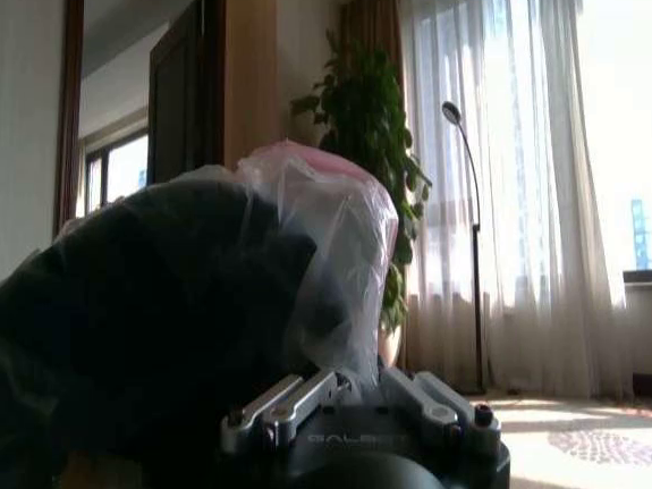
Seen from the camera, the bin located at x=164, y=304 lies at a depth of 0.2 m.
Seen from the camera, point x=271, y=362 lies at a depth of 0.2 m.
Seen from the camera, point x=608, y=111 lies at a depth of 2.3 m.
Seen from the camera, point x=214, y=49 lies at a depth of 2.4 m.
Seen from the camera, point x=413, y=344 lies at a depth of 2.7 m.
